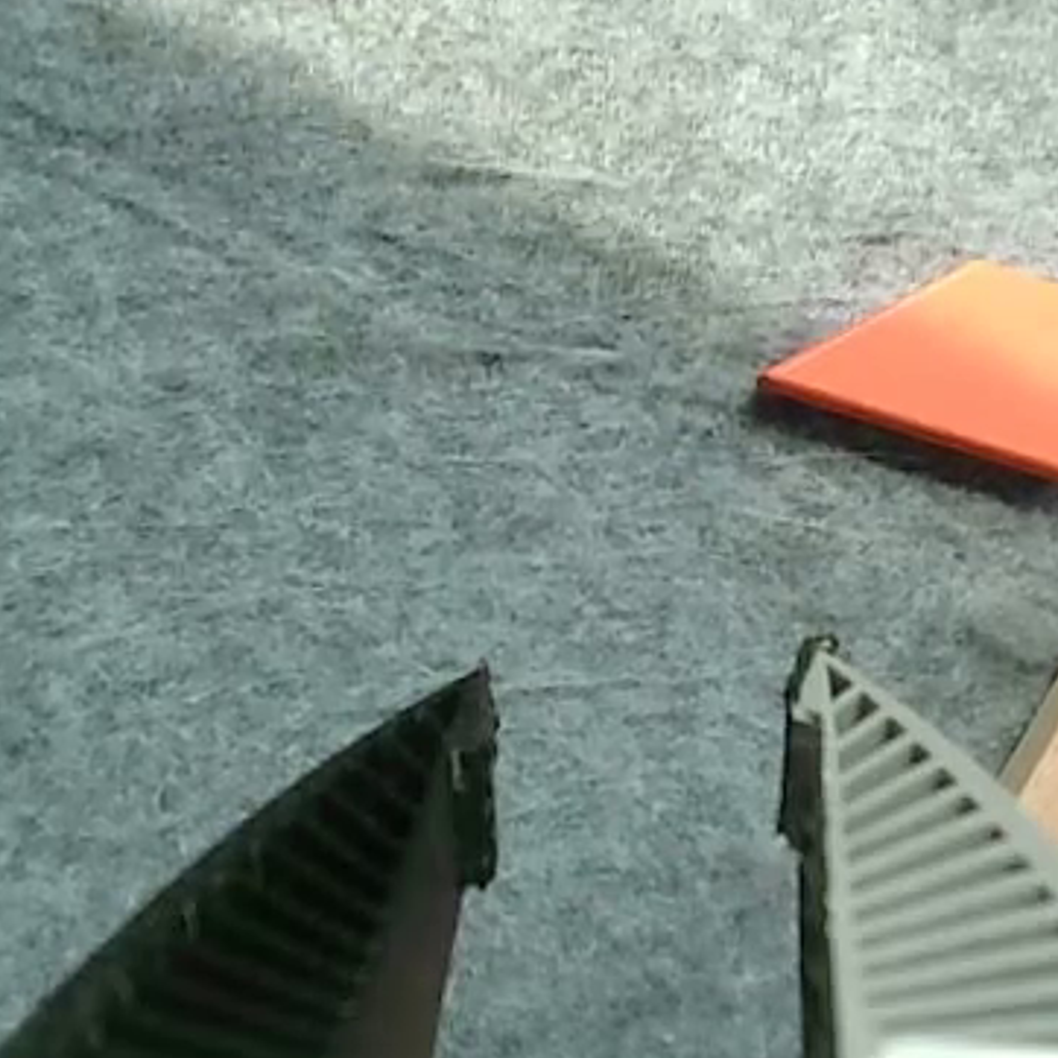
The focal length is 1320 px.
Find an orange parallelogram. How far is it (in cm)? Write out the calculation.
Pixel: (1001, 363)
Edges: (997, 459), (1052, 281)
Apparent size = √((1052 − 997)² + (459 − 281)²) = 186 px
Physical size ≈ 2.6 cm
Depth = focal length × physical size ÷ apparent size = 1320 × 2.6 ÷ 186 = 18.5 cm
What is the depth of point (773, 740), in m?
0.19
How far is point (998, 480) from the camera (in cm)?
19.1
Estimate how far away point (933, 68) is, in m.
0.19
